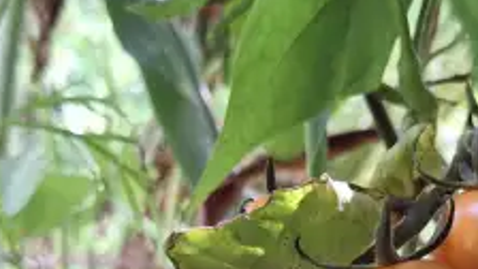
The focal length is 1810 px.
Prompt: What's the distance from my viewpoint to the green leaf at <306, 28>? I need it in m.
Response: ~0.331 m

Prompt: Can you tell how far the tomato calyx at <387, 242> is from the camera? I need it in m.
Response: ~0.297 m

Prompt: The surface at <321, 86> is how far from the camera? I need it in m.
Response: ~0.332 m

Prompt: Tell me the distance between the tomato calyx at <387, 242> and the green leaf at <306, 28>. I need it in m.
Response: ~0.054 m

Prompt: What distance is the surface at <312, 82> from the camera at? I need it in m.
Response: ~0.331 m

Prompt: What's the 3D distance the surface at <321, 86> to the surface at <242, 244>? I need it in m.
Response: ~0.050 m

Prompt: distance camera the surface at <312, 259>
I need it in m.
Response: ~0.297 m

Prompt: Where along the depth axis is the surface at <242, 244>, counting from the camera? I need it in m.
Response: ~0.295 m

